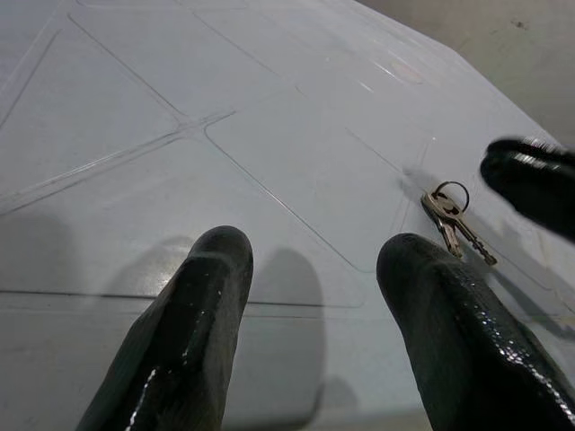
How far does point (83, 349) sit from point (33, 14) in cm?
17.9

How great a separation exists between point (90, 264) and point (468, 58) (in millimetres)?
1093

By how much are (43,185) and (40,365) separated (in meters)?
0.058

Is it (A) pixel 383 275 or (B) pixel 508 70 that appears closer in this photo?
(A) pixel 383 275

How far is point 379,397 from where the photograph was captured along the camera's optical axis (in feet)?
0.387

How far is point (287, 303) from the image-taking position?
0.409 feet

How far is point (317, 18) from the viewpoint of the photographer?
0.443m

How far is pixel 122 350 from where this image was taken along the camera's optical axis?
6.2 centimetres

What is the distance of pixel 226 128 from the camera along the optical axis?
0.182 m

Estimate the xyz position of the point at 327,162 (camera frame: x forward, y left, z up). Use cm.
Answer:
(20.3, -2.2, 3.1)

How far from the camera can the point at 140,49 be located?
19.9cm

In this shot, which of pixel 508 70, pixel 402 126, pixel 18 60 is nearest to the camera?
pixel 18 60

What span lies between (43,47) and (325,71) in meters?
0.215

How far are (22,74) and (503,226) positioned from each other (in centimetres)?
29.0

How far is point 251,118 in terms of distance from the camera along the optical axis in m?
0.199

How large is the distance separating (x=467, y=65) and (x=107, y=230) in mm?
926

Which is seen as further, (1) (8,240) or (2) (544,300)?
(2) (544,300)

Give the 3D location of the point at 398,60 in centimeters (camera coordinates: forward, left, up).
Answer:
(49.3, -15.2, 21.6)

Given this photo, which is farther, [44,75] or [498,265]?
[498,265]

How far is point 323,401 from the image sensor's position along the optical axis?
0.354 ft

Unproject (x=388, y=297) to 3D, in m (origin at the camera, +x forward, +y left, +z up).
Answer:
(0.099, -0.028, -0.023)

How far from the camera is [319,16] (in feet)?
1.495

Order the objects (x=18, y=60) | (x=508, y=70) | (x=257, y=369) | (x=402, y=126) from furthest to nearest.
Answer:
1. (x=508, y=70)
2. (x=402, y=126)
3. (x=18, y=60)
4. (x=257, y=369)
